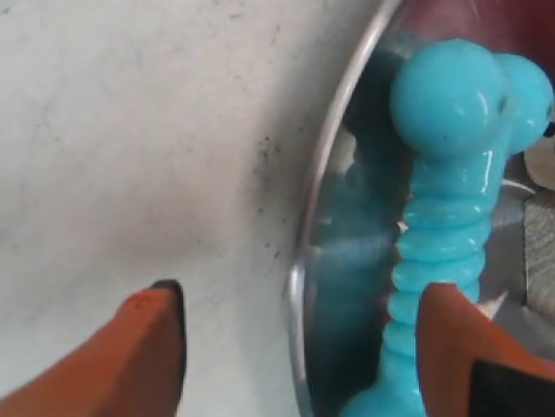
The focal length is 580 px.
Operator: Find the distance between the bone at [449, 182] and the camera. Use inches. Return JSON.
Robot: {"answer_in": 6.0}
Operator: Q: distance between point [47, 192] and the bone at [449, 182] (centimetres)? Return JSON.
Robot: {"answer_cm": 9.9}
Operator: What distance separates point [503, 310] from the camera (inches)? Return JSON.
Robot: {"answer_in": 8.9}
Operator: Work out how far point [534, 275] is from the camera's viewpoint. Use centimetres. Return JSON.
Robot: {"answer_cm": 22.1}
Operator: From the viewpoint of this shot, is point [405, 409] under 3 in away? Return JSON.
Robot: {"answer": false}
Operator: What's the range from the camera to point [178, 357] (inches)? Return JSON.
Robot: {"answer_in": 4.5}
